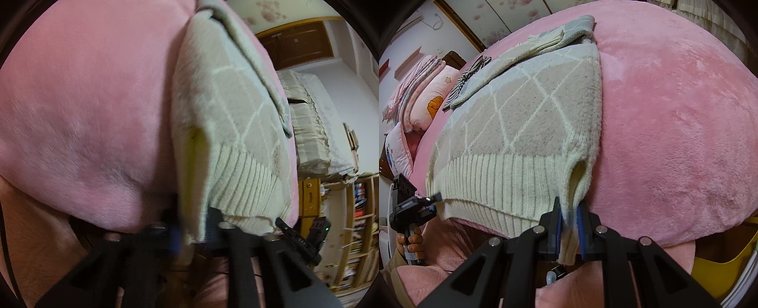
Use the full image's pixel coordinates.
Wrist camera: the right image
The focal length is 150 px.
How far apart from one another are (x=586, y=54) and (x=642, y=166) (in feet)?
0.558

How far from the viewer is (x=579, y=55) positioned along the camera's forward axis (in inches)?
6.63

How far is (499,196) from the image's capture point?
0.445 feet

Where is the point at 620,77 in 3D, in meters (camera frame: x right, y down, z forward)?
(0.056, -0.095, 0.133)

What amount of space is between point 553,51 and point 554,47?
0.72 inches

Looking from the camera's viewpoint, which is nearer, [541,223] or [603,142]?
[541,223]

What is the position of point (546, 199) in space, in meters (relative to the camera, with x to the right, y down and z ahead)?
(-0.019, 0.031, 0.118)

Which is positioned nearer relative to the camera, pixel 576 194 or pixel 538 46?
pixel 576 194

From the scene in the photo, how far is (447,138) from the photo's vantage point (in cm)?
26.3

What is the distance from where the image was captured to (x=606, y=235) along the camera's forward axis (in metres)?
0.070

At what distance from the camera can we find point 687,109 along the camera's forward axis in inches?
3.50

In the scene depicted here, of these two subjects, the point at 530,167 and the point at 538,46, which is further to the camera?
the point at 538,46

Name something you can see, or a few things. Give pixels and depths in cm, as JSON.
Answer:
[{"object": "pink blanket", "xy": [675, 106], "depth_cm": 9.5}, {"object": "small sweater", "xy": [521, 122], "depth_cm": 14.9}]

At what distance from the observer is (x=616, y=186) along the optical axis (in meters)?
0.107

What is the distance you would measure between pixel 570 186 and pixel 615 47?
0.218 m

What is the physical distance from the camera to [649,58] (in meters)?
0.127

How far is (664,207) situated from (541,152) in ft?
0.369

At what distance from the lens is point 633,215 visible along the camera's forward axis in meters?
0.100
